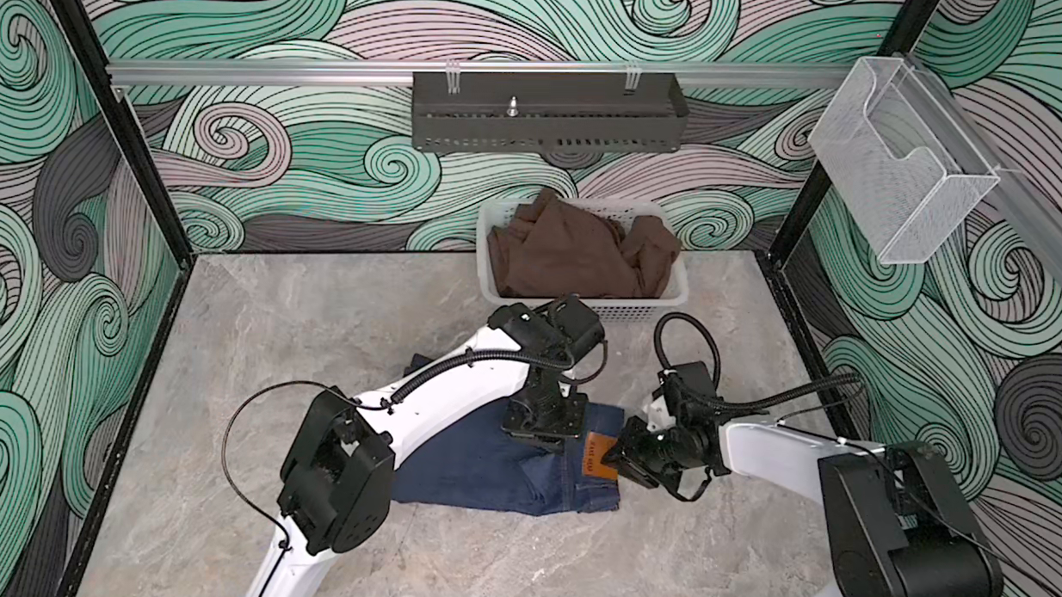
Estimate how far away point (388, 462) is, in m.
0.513
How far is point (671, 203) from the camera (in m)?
1.217
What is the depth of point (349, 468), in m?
0.524
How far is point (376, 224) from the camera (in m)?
1.255
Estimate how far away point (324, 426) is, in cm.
54.2
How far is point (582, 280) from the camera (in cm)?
112.0
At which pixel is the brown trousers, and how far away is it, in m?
(552, 246), 1.135 m
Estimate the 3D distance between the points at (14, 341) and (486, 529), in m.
0.679
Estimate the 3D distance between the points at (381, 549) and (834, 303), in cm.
89.3
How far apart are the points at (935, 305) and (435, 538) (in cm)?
78.7
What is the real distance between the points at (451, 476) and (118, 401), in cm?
58.2
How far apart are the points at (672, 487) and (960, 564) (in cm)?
41.0
